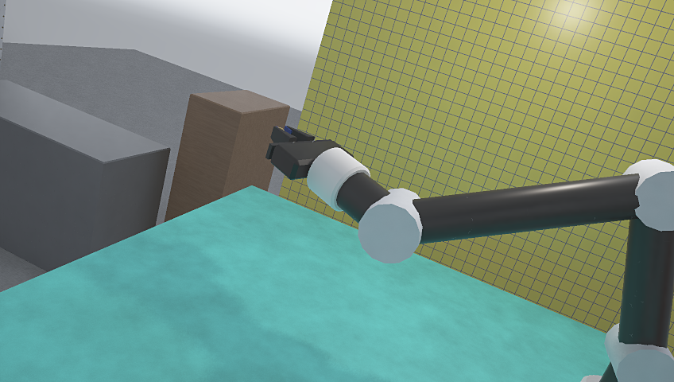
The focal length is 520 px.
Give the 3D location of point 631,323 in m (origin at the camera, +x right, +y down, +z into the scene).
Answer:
(0.344, 0.155, 0.607)

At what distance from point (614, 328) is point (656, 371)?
74 mm

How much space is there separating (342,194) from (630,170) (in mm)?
338

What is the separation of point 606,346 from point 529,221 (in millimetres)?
236

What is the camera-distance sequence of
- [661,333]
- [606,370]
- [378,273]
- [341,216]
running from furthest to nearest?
1. [341,216]
2. [378,273]
3. [606,370]
4. [661,333]

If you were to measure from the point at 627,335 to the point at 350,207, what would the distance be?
362mm

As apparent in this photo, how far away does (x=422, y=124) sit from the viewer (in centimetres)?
112.1

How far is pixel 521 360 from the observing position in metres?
0.731

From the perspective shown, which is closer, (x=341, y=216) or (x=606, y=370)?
(x=606, y=370)

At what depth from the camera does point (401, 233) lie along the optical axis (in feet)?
1.772

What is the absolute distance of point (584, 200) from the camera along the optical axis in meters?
0.556

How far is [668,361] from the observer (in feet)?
1.928

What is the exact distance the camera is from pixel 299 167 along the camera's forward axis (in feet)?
1.992

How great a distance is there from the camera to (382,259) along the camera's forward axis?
55.3 cm

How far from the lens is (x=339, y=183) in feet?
1.941

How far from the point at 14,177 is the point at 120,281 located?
4.281 feet

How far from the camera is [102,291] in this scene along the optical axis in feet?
1.973

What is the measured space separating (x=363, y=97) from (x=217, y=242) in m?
0.516

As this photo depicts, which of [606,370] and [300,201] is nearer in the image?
[606,370]

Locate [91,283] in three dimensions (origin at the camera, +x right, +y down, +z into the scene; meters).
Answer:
(-0.288, 0.109, 0.610)

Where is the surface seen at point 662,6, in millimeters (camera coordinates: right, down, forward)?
(586, -331, 935)

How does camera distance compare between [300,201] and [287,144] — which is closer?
[287,144]

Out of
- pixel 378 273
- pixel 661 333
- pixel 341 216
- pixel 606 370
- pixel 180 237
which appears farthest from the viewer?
pixel 341 216
